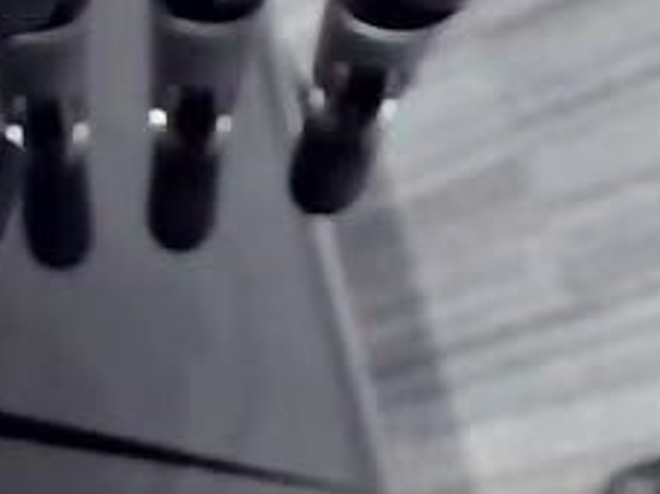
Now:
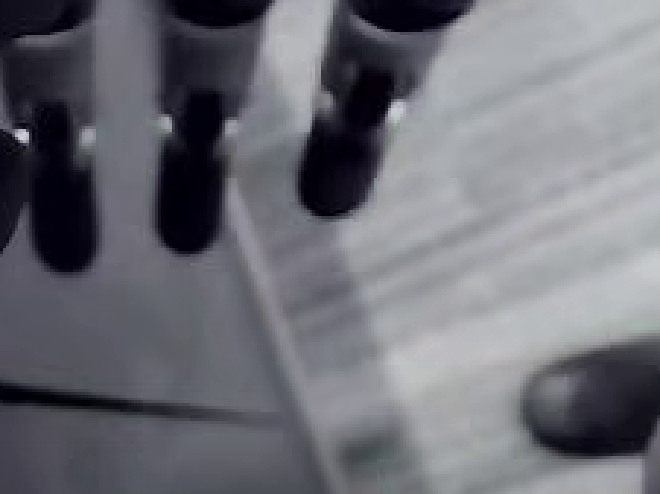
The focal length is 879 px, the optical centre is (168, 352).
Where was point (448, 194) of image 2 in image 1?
[542, 279]
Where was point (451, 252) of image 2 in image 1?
[539, 338]
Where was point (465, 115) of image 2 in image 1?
[569, 203]
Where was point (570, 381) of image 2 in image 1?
[652, 485]
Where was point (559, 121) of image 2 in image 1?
out of view
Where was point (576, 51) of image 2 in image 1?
out of view
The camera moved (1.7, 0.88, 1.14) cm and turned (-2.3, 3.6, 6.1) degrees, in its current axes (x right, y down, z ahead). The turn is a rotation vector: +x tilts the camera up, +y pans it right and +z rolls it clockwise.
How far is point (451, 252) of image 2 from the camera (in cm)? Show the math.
Match in image 1: (539, 338)
Lens distortion: small
Corrected for the turn = (539, 338) rotated by (2.3, -3.6, -6.1) degrees = (471, 268)
Disparity in x = 471 - 451 = 20 px
Pixels from centre = 471 - 168 = 303 px
Depth = (focal length · move right - pixels from centre · move ahead) / disparity = (879 · 1.7 - 303 · 1.14) / 20 = (1494.3 - 345.42) / 20 = 1148.88 / 20 = 57.4 cm
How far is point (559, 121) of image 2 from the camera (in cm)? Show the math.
Match in image 1: out of view, so can't triangulate
Depth by eye ≈ 54.6 cm
